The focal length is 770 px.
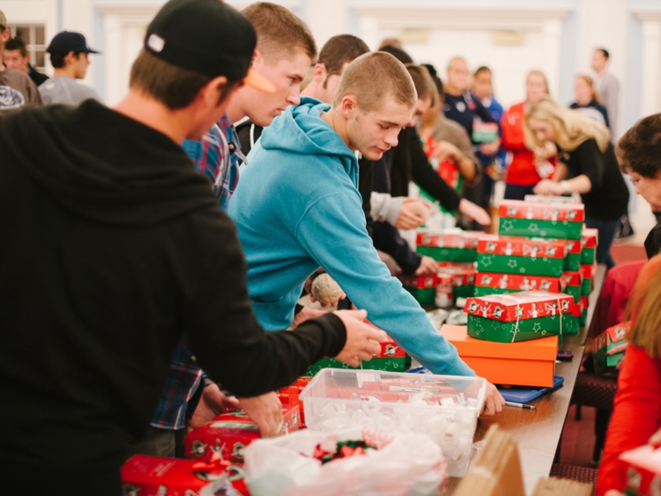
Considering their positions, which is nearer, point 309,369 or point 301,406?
point 301,406

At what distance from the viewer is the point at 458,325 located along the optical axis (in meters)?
2.77

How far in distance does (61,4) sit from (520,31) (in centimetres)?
703

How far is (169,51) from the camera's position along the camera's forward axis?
4.13 ft

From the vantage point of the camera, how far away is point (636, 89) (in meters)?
11.1

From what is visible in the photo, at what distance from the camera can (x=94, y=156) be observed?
124 centimetres

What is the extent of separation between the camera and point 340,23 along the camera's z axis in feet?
38.0

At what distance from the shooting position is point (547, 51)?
11.3 meters

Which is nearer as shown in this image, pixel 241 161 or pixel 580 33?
pixel 241 161

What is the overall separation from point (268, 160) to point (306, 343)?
31.3 inches

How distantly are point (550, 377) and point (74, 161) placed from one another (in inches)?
63.9

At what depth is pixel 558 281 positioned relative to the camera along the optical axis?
3054 millimetres

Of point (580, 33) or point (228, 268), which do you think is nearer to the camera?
point (228, 268)

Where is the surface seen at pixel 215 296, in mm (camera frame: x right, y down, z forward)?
(-188, 79, 1266)

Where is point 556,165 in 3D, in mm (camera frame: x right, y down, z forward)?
(1482, -542, 5079)

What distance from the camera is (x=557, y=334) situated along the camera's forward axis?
8.43 feet

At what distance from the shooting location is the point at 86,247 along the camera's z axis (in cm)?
121

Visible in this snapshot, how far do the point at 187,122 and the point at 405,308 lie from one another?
0.84m

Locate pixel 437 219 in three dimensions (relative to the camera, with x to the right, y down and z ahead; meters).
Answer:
(0.66, -0.17, 4.78)

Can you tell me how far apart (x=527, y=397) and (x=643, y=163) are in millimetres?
1125

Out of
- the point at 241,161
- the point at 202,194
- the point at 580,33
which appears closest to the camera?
the point at 202,194

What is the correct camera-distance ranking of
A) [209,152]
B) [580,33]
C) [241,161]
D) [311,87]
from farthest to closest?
1. [580,33]
2. [311,87]
3. [241,161]
4. [209,152]

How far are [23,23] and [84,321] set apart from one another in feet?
39.7
